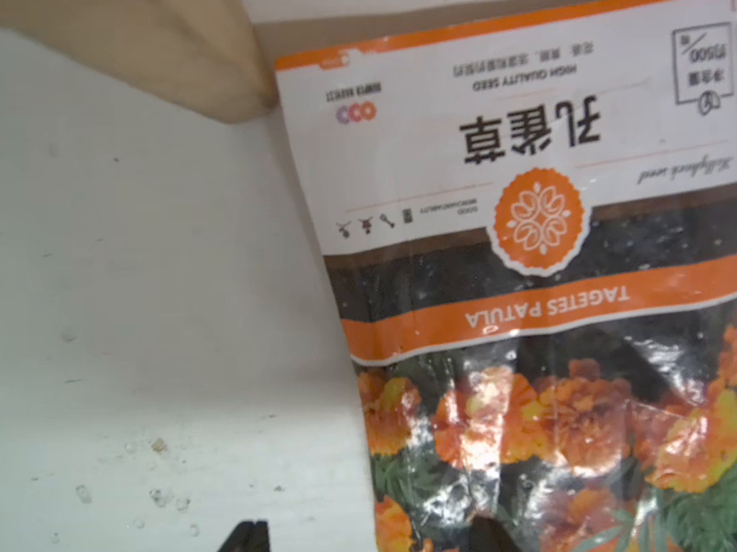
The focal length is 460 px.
(1) How far does the camera sit from the spot at pixel (312,512)? I need it in centimetres. Digits only.
Solution: 13.5
(2) what is distance of the spot at pixel (640,333) to the camera
I need it in centimetres. Digits only.
Solution: 11.8
(3) What's the distance to the spot at pixel (635,112) from the camera position? I need it in centimetres. Digits only.
Solution: 11.0
